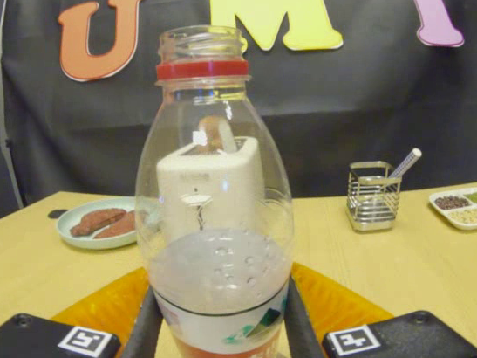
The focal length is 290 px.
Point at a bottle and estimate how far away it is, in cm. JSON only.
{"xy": [214, 216], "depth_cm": 9.0}
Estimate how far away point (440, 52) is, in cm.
52.1
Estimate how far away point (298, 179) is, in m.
0.65
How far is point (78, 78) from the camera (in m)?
0.75
